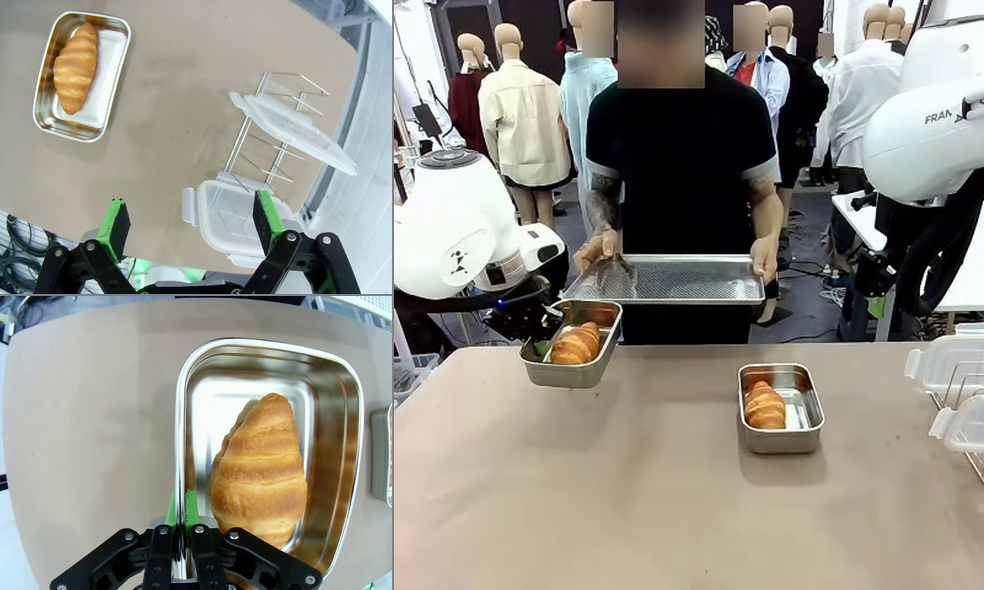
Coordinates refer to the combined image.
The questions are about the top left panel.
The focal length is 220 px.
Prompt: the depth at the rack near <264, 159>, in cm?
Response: I'd estimate 40.6 centimetres.

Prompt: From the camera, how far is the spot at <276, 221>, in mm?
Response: Approximately 103 millimetres.

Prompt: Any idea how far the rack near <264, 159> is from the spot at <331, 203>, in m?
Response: Somewhere around 1.328 metres.

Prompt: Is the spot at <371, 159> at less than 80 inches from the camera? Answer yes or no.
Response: Yes.

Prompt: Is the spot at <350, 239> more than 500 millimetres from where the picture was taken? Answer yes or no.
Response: Yes.

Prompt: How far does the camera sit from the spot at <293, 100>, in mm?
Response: Depth: 389 millimetres.

